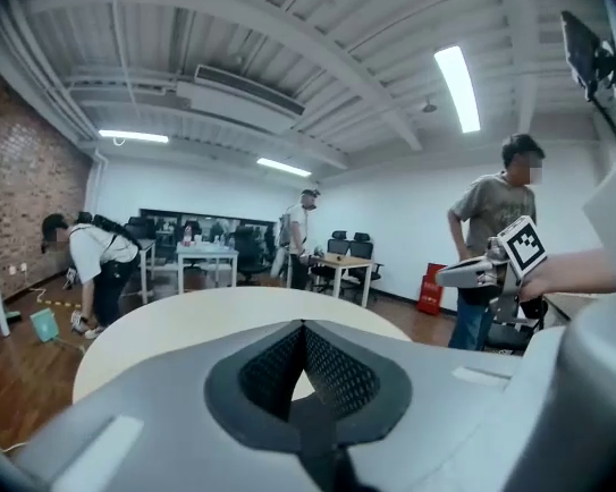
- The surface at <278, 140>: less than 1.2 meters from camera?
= no
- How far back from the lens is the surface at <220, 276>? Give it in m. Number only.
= 3.435
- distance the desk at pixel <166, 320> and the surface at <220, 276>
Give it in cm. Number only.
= 331.6
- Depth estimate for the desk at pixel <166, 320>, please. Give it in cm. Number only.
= 45.8
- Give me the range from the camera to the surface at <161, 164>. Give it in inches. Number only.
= 112.1
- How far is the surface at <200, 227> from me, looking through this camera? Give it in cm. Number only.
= 368.3
